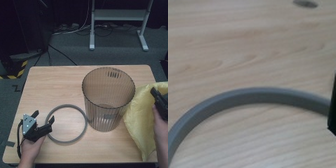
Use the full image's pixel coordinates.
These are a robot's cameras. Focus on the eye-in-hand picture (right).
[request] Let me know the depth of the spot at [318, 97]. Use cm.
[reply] Somewhere near 28.8 centimeters.
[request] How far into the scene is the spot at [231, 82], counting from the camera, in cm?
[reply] About 30.3 centimeters.
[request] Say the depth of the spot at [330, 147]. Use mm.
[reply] Depth: 252 millimeters.
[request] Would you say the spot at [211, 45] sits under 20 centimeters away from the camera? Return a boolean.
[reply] False
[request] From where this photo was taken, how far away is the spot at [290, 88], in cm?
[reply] Approximately 31.4 centimeters.
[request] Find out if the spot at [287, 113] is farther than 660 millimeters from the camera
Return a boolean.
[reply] False
